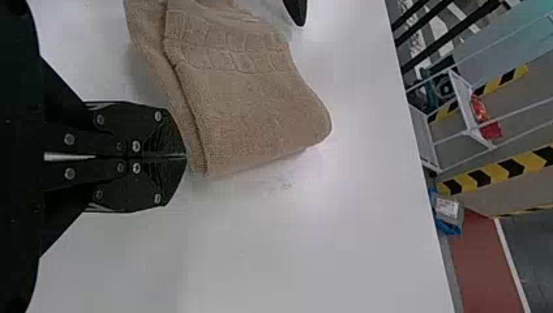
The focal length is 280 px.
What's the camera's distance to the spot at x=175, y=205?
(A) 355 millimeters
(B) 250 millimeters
(B)
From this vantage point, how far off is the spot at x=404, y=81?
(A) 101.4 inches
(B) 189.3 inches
(A)
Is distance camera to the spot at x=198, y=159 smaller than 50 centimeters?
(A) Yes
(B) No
(A)
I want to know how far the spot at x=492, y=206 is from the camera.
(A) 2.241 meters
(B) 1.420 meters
(A)
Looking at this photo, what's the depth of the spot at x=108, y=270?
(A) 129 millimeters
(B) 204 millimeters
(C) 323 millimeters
(B)
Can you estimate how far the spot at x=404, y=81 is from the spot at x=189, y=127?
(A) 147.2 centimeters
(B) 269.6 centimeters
(B)
